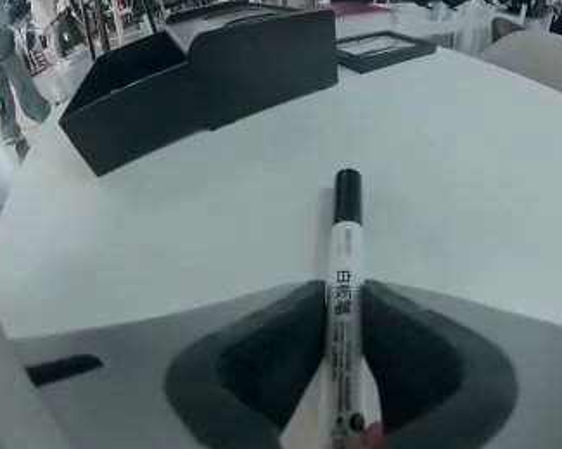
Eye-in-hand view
Question: So how far is the spot at column 123, row 252 from the box at column 199, row 80, in millimetres?
Answer: 136 mm.

Question: How much farther away does the spot at column 123, row 252 sit than the marker at column 343, row 315, in millimetres?
Answer: 51 mm.

Question: How far is the box at column 199, row 80 from me, looking through this camera, in millimetres?
Answer: 188 mm.

Question: Which sits closer to the camera, the spot at column 194, row 113 or the spot at column 277, row 242, in this frame?
Answer: The spot at column 277, row 242.

Question: I'd like to know the distance between the marker at column 343, row 315 and the spot at column 282, row 40. Report lengths in millimetres.
Answer: 211 mm.

Question: How far from the spot at column 376, row 256 is the spot at column 277, row 26, in millimetres?
Answer: 193 mm.

Question: is the spot at column 277, row 26 further away than 400 mm from cam
Answer: No.

Question: Could you tell me how far apart the spot at column 277, row 242 and the spot at column 263, row 66 really are, in millimetres?
Answer: 154 mm.

